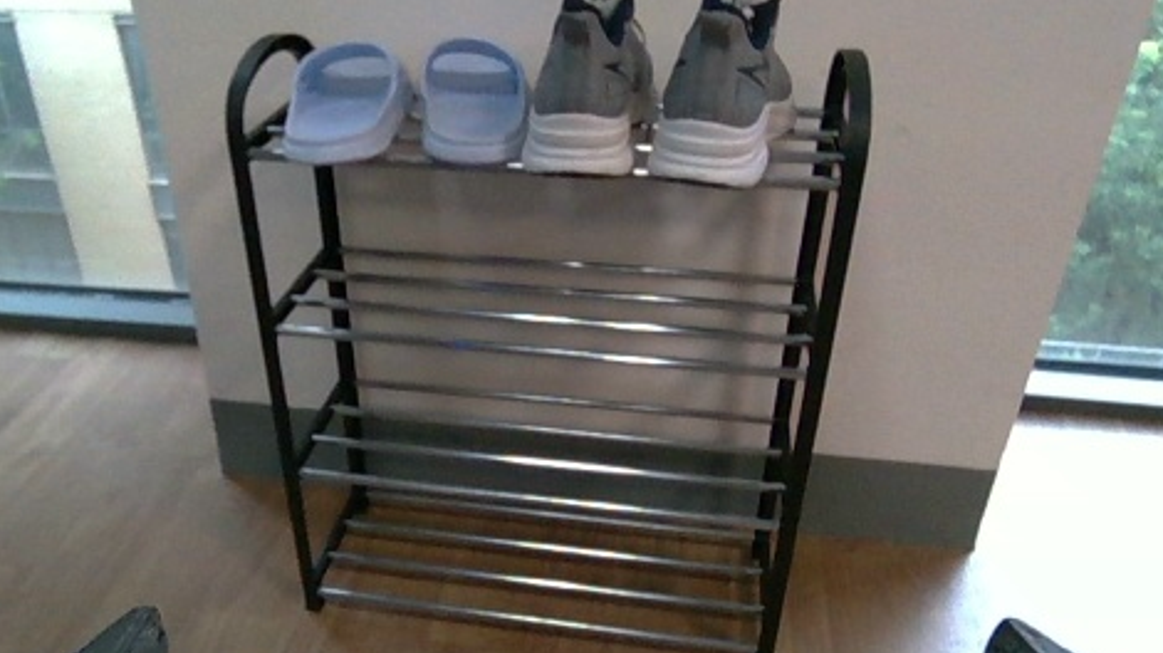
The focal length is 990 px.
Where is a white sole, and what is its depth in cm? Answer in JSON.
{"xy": [570, 144], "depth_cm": 77.5}
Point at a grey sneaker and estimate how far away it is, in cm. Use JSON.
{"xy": [728, 90], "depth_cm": 73.9}
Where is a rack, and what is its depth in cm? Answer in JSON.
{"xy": [679, 552], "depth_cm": 118.2}
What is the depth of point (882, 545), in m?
1.19
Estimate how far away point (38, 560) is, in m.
1.22
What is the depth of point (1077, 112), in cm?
89.5
